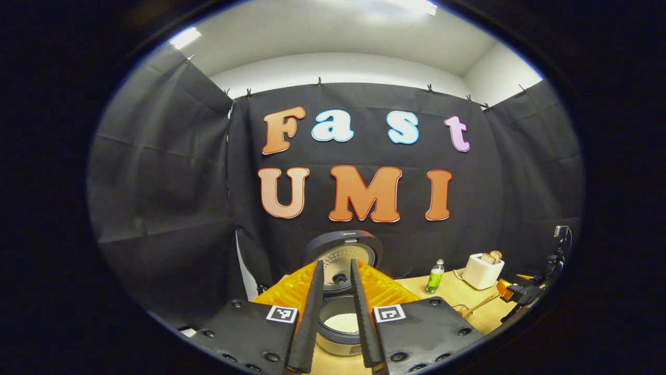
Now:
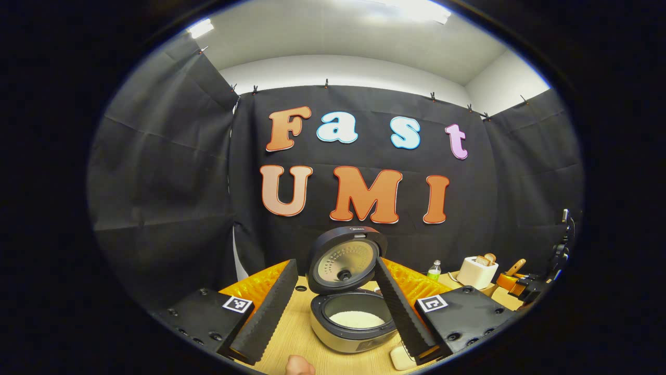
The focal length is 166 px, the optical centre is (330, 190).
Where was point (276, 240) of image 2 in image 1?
[278, 242]
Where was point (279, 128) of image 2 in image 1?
[274, 131]
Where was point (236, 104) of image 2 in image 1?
[231, 109]
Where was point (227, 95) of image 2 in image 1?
[221, 100]
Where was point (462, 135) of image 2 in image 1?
[462, 127]
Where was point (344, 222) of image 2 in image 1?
[343, 222]
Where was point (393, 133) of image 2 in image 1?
[390, 128]
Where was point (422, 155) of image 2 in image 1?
[421, 150]
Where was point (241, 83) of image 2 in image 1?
[234, 87]
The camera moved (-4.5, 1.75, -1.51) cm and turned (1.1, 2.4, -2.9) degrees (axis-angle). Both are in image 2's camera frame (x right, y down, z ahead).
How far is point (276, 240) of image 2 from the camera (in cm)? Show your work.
Match in image 1: (278, 242)
Lens distortion: too large to triangulate
Depth ~ 92.3 cm
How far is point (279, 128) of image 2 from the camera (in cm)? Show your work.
Match in image 1: (274, 131)
Lens distortion: too large to triangulate
Depth ~ 92.8 cm
